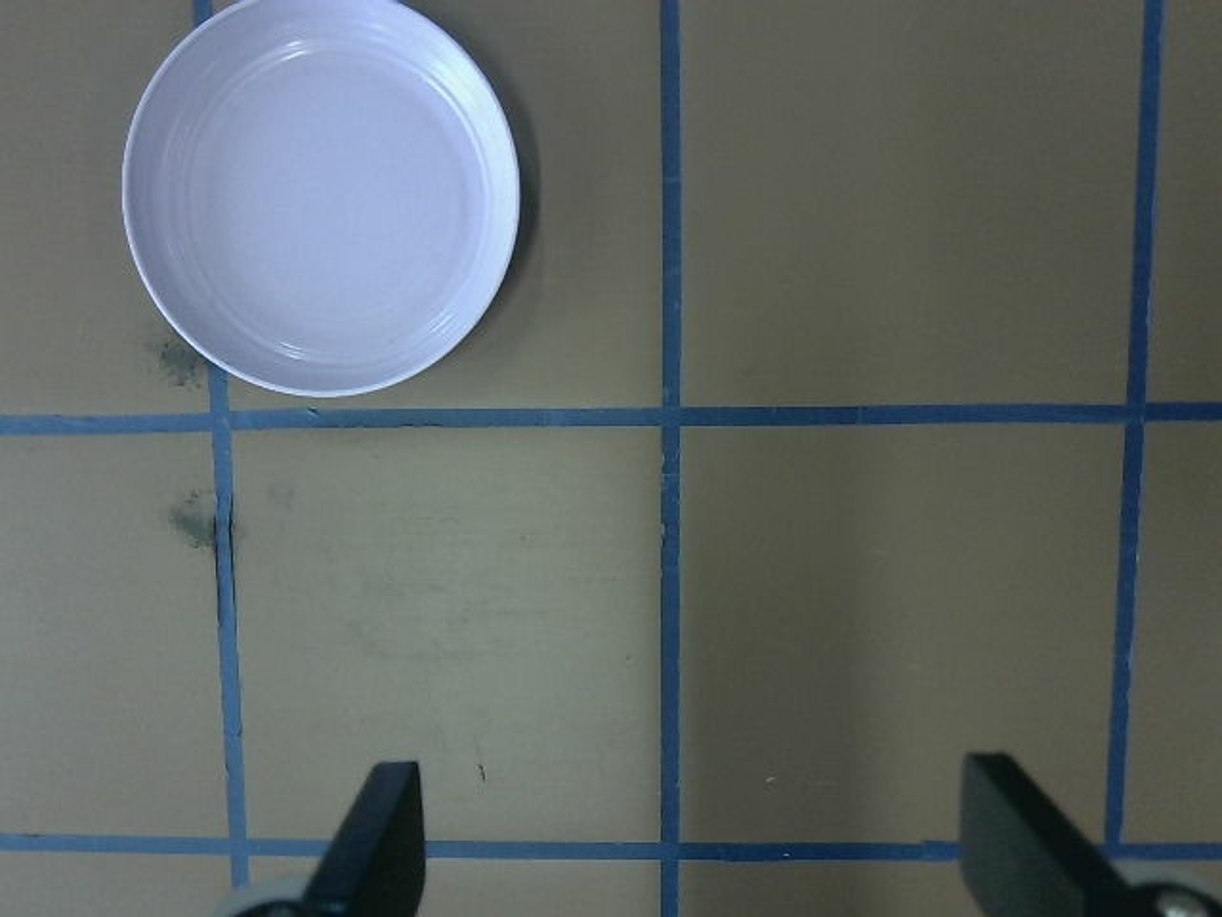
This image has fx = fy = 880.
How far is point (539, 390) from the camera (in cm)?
46.3
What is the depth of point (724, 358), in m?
0.459
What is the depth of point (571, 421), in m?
0.464
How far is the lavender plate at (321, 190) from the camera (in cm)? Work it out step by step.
Real span ≈ 19.8 cm
Opposite edges: (123, 198), (520, 198)
Span in the image = 520 - 123 = 397 px
Depth = focal length × real span / span in the image = 880 × 19.8 / 397 = 43.9 cm
